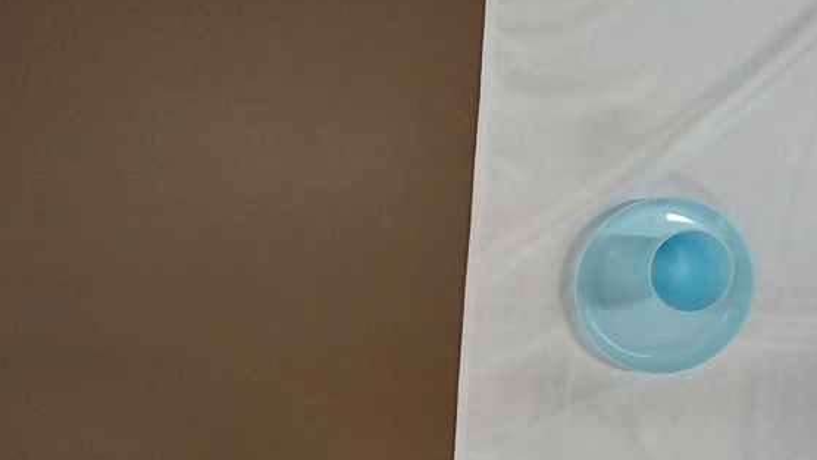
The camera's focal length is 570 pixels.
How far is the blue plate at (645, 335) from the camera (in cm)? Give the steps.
Real span ≈ 18.3 cm
Edge pixels: (576, 285), (751, 285)
Span in pixels = 751 - 576 = 175 px
Distance = focal length * real span / span in pixels = 570 * 18.3 / 175 = 59.6 cm
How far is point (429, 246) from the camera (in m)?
0.60
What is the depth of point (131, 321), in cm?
62.3
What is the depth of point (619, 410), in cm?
62.7
